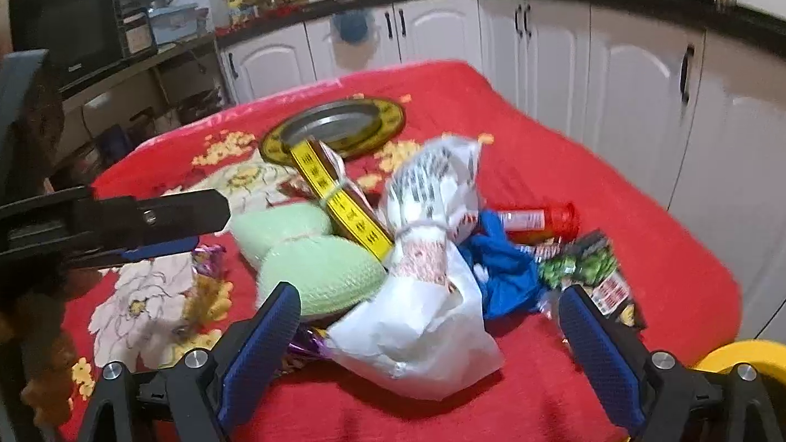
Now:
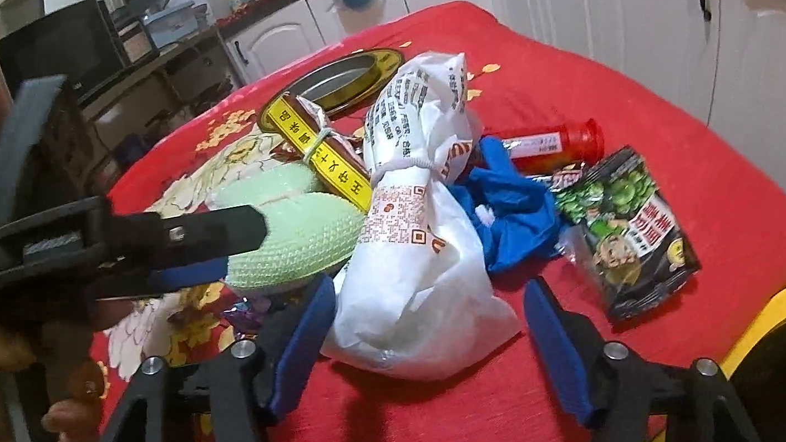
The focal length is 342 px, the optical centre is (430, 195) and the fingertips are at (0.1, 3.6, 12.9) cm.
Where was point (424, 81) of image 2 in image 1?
[447, 158]
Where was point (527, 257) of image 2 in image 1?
[513, 311]
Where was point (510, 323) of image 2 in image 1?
[495, 359]
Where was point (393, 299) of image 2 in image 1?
[416, 321]
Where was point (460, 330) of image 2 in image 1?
[459, 357]
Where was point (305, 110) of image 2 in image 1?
[327, 157]
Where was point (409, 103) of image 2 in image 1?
[433, 175]
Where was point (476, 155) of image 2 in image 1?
[479, 224]
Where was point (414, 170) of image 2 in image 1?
[435, 229]
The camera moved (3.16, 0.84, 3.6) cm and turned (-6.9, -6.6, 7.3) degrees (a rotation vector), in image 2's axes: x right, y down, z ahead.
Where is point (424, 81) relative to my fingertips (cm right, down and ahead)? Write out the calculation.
Match in image 1: (447, 158)
Lens distortion: small
With the camera's turn undone = (447, 158) rotated by (6.9, 6.6, -7.3) degrees = (480, 110)
Shift in x = 480 - 424 = 56 px
Pixels from centre = 480 - 430 = 50 px
Depth = (focal length * move right - pixels from centre * move ahead) / shift = (342 * 3.16 - 50 * 3.6) / 56 = (1080.72 - 180) / 56 = 900.72 / 56 = 16.1 cm
Right of the camera ≈ -0.3 cm
Down from the camera ≈ -5.6 cm
Offset = (right, down, depth) - fingertips = (-0.3, -5.6, 16.1) - (0.1, 3.6, 12.9) = (-0.4, -9.2, 3.2) cm
Between the fingers? no
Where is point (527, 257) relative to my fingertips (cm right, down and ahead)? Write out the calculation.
Match in image 1: (513, 311)
Lens distortion: too large to triangulate
Depth by eye ≈ 14.0 cm
Right of the camera ≈ 4.2 cm
Down from the camera ≈ 2.6 cm
Offset = (right, down, depth) - fingertips = (4.2, 2.6, 14.0) - (0.1, 3.6, 12.9) = (4.1, -1.0, 1.1) cm
Between the fingers? maybe
